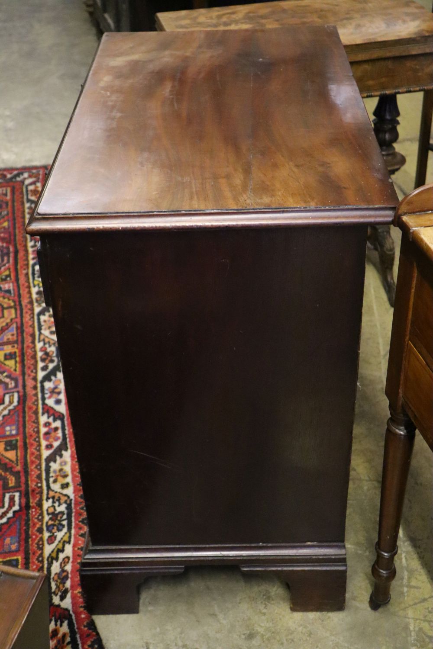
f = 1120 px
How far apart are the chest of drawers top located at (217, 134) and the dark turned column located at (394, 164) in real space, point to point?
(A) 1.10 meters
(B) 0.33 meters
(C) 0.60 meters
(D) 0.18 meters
A
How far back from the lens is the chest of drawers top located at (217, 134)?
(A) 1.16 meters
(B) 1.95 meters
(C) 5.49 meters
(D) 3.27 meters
B
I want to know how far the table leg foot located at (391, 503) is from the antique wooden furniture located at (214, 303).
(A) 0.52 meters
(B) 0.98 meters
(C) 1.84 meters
A
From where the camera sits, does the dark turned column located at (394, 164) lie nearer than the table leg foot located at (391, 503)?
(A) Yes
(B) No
B
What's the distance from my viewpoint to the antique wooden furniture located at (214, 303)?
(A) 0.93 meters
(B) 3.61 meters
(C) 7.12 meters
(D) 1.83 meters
D
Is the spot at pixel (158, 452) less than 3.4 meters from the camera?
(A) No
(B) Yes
B
